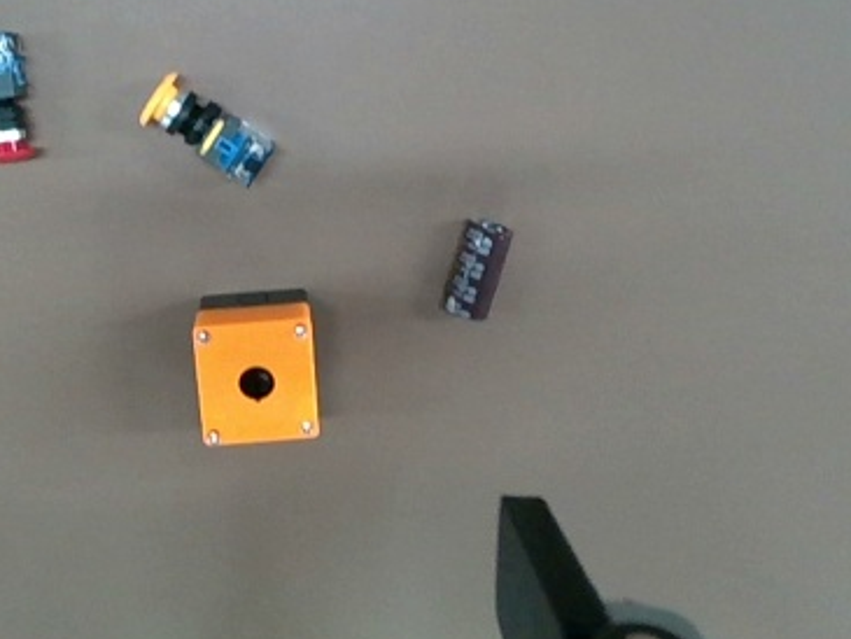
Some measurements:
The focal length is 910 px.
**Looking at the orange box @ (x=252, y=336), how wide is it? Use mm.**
71

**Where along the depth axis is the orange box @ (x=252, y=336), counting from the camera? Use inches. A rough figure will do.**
22

